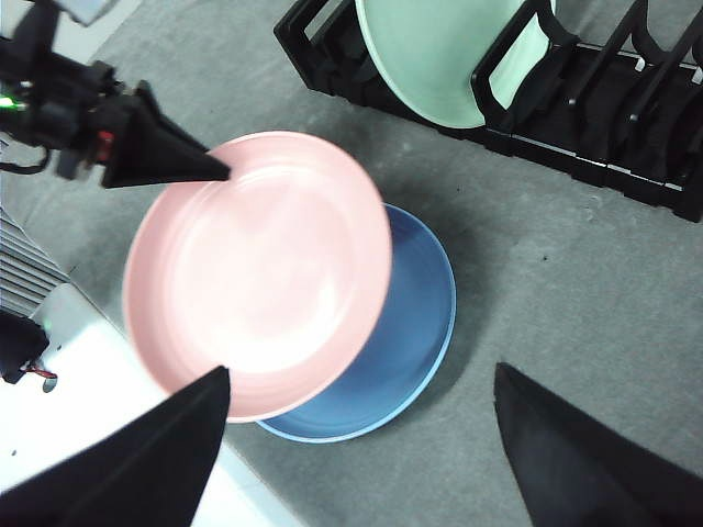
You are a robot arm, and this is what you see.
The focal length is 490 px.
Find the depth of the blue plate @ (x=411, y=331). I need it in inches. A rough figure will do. 15 in
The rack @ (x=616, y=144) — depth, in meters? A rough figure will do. 0.36 m
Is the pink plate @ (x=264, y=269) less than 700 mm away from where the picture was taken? yes
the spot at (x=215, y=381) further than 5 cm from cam yes
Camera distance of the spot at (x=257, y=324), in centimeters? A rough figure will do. 35 cm
